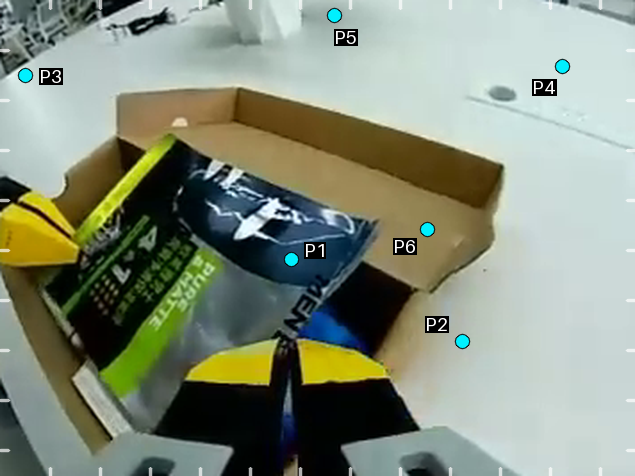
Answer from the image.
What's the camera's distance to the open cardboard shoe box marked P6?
about 23.1 centimeters

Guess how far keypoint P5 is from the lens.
about 69.5 centimeters

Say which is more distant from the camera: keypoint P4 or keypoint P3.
keypoint P3

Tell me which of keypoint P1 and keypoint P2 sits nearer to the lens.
keypoint P1

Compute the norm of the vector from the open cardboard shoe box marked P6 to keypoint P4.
about 45.5 centimeters

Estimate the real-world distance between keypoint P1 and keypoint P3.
about 138.5 centimeters

